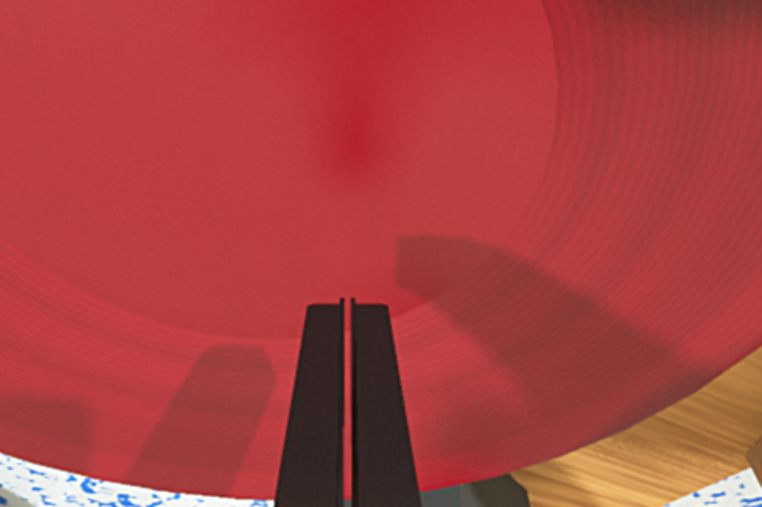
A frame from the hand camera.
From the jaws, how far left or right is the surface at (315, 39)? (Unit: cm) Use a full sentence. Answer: The off-center distance of the surface at (315, 39) from the gripper centerline is 0.5 cm to the left.
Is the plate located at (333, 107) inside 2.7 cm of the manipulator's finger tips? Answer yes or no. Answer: No.
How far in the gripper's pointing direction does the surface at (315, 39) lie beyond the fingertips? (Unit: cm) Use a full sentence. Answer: Measured along the approach axis, the fingertips are short of the surface at (315, 39) by 2.3 cm.
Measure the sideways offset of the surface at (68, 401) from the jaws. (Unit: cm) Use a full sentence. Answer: Laterally, the surface at (68, 401) lies away from the gripper tips by 6.8 cm to the left.
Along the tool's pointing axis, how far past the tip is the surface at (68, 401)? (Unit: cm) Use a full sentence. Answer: To be level with the surface at (68, 401), the gripper must still advance 1.5 cm.
